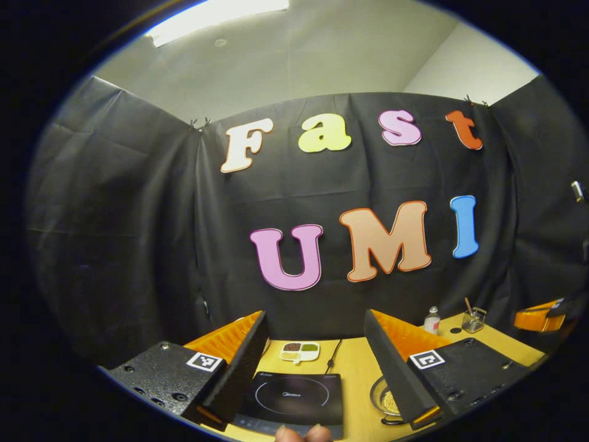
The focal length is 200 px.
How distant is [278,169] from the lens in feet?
2.601

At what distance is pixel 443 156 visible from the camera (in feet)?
1.965

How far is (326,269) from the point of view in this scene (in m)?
0.704

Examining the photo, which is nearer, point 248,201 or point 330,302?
point 330,302

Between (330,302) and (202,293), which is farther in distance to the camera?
(202,293)

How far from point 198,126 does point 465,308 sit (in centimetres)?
188.7

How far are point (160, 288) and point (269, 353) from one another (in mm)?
533

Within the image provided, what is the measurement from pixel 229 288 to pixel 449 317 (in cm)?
102.8

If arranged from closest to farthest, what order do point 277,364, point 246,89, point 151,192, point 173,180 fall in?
1. point 277,364
2. point 151,192
3. point 173,180
4. point 246,89

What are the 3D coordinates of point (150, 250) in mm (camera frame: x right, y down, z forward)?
(-579, 128, 614)

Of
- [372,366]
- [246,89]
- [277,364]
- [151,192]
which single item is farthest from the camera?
[246,89]

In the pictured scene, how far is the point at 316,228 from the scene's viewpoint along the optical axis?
718mm

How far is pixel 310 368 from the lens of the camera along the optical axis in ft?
1.644

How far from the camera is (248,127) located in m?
0.882

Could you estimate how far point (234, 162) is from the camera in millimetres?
867

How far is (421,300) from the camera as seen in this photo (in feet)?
1.986

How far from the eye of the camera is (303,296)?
0.724m

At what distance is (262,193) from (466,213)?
858 mm

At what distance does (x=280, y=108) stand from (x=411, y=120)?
0.646 metres

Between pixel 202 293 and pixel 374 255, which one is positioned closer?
pixel 374 255

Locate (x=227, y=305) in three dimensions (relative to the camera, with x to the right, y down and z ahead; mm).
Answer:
(-325, 447, 812)

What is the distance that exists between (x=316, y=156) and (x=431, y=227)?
0.555 metres

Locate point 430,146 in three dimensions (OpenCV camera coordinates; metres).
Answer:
(0.557, -0.362, 0.618)
